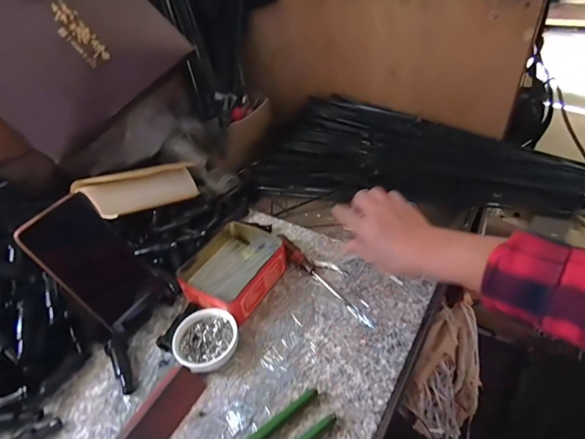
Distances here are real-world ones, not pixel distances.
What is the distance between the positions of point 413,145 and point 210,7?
475mm

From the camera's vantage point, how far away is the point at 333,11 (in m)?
0.67

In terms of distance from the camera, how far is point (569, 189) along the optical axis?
549 mm

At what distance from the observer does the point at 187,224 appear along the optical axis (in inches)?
22.14

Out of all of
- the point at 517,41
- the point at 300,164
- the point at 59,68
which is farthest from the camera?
the point at 300,164

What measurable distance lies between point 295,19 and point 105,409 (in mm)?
703

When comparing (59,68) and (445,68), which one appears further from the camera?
(445,68)

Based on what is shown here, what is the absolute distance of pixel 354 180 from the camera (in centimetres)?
65.9

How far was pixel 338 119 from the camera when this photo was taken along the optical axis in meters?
0.74

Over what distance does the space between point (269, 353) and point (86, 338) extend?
0.23 meters

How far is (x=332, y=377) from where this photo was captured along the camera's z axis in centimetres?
40.0

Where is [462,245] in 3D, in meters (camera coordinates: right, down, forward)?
(0.176, 0.027, 0.375)

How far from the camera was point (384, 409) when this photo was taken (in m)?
0.37

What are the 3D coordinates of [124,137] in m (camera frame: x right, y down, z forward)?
(-0.289, -0.141, 0.638)

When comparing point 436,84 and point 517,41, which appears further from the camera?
point 436,84

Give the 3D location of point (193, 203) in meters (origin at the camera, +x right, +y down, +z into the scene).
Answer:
(-0.168, -0.028, 0.631)

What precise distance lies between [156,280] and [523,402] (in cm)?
84.9

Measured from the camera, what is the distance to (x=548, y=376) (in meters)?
0.78

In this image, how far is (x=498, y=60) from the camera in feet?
1.91

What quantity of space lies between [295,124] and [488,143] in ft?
1.24

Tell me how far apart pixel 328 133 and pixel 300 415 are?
0.52m

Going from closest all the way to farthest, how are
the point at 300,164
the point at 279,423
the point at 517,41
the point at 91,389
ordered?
the point at 279,423 < the point at 91,389 < the point at 517,41 < the point at 300,164
